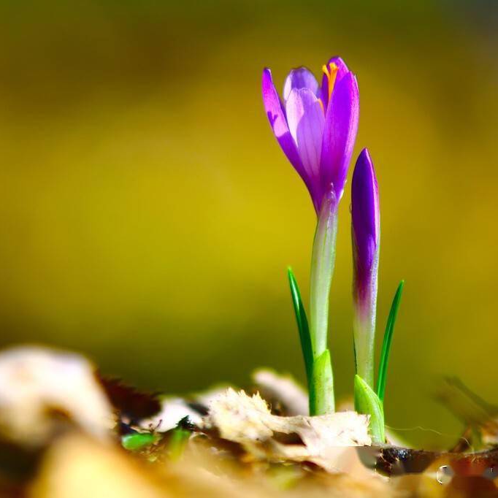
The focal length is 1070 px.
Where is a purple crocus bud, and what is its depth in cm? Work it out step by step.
Position in the image: (364, 261)
Opposite edges: (364, 148), (366, 382)
Span in pixels = √((366 − 364)² + (382 − 148)²) = 234 px
Real span ≈ 5.8 cm
Depth = focal length × real span ÷ span in pixels = 1070 × 5.8 ÷ 234 = 26.5 cm
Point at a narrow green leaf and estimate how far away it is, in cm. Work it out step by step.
Position in the image: (388, 342)
Opposite edges: (380, 399), (401, 281)
Span in pixels = √((401 − 380)² + (399 − 281)²) = 120 px
Real span ≈ 3.1 cm
Depth = focal length × real span ÷ span in pixels = 1070 × 3.1 ÷ 120 = 27.6 cm
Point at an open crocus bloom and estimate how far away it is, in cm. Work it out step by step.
Position in the image: (317, 125)
Opposite edges: (307, 69), (318, 212)
Span in pixels = √((318 − 307)² + (212 − 69)²) = 143 px
Real span ≈ 3.5 cm
Depth = focal length × real span ÷ span in pixels = 1070 × 3.5 ÷ 143 = 26.2 cm
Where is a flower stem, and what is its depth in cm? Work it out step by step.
Position in the image: (322, 298)
Opposite edges: (319, 412), (331, 192)
Span in pixels = √((331 − 319)² + (412 − 192)²) = 220 px
Real span ≈ 5.6 cm
Depth = focal length × real span ÷ span in pixels = 1070 × 5.6 ÷ 220 = 27.2 cm
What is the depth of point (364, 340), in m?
0.270
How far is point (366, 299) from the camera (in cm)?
27.1
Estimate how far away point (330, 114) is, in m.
0.258
